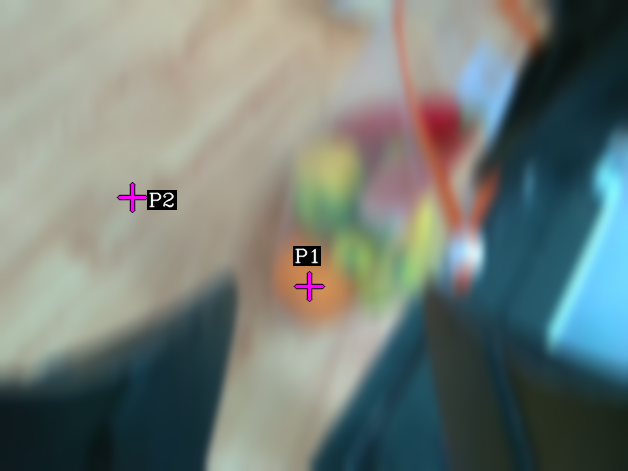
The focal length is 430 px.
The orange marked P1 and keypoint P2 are 8.2 inches apart.
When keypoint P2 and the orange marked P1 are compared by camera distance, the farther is keypoint P2.
